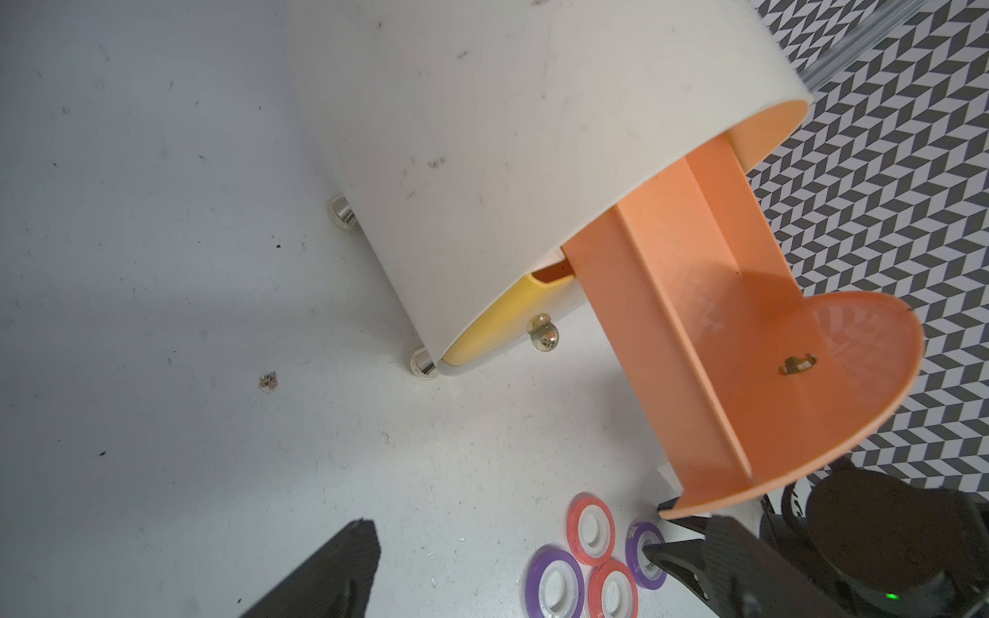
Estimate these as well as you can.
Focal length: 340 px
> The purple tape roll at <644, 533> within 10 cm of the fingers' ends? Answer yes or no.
No
